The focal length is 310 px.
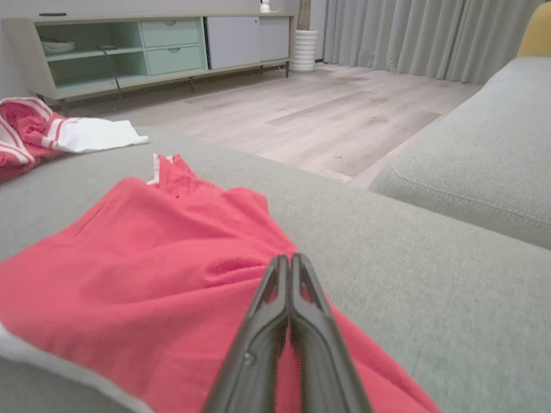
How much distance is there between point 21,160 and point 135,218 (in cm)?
24.0

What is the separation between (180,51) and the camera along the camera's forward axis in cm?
210.6

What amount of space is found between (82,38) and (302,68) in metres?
2.006

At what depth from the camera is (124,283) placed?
16.7 centimetres

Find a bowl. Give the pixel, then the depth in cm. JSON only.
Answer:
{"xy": [57, 46], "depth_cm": 167.8}

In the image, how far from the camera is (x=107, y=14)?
1.787 meters

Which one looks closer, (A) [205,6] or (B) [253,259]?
(B) [253,259]

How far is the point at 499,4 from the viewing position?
2657 mm

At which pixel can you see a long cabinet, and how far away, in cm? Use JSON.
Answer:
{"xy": [151, 47], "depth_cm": 197.0}

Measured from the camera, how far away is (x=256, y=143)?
1.526 meters

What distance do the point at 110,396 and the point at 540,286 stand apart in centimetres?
27.4

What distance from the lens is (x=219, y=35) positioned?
2.272 meters

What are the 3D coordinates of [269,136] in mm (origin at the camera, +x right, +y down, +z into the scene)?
(-30, -350, 1626)

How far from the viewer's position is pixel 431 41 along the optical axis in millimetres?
3073

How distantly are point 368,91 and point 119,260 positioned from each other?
269.5 centimetres

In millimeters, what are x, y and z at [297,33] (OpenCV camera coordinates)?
(202, -1579, 3035)

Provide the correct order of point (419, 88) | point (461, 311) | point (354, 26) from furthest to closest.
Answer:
point (354, 26) → point (419, 88) → point (461, 311)

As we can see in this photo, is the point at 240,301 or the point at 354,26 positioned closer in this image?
the point at 240,301

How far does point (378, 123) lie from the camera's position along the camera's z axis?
5.963 ft
